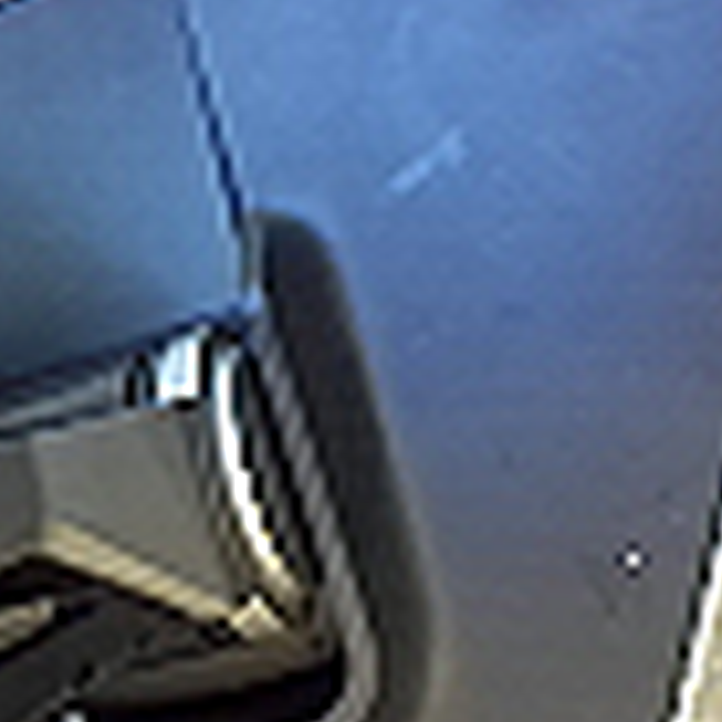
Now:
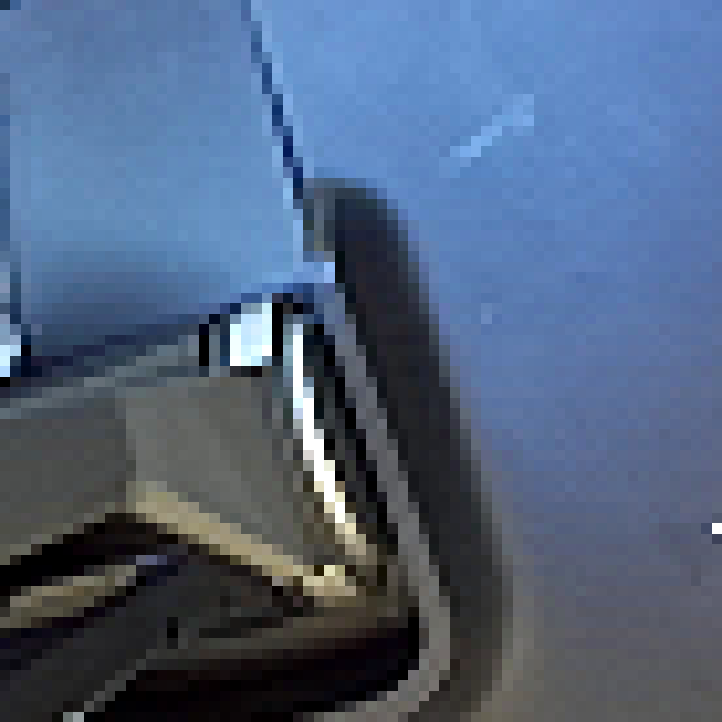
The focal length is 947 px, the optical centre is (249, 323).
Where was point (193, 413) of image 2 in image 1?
[114, 453]
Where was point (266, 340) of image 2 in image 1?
[193, 375]
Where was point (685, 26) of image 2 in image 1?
[608, 51]
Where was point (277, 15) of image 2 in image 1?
[214, 43]
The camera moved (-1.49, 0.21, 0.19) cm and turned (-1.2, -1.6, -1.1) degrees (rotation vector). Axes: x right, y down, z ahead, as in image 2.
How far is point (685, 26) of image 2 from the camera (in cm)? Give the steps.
In image 1: (608, 51)
Lens distortion: small
Corrected for the turn = (608, 51) rotated by (1.2, 1.6, 1.1) degrees = (646, 34)
Disparity in x = 646 − 685 = -39 px
Pixels from centre = 646 − 249 = 397 px
Depth = (focal length × move right − pixels from centre × move ahead) / disparity = (947 × (-1.49) − 397 × 0.19) / (-39) = (-1411.03 − 75.43) / (-39) = -1486.46 / (-39) = 38.1 cm
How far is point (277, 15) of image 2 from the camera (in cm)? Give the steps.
In image 1: (214, 43)
Lens distortion: small
Corrected for the turn = (214, 43) rotated by (1.2, 1.6, 1.1) degrees = (246, 21)
Disparity in x = 246 − 277 = -31 px
Pixels from centre = 246 − 249 = -3 px
Depth = (focal length × move right − pixels from centre × move ahead) / disparity = (947 × (-1.49) − (-3) × 0.19) / (-31) = (-1411.03 − (-0.57)) / (-31) = -1410.46 / (-31) = 45.5 cm
